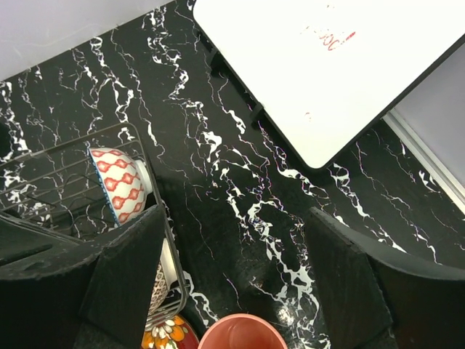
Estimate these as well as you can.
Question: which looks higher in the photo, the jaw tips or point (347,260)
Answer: In the photo, the jaw tips appear higher than point (347,260).

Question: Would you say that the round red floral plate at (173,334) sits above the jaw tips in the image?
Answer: No.

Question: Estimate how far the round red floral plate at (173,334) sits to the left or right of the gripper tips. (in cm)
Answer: About 8.0 cm left.

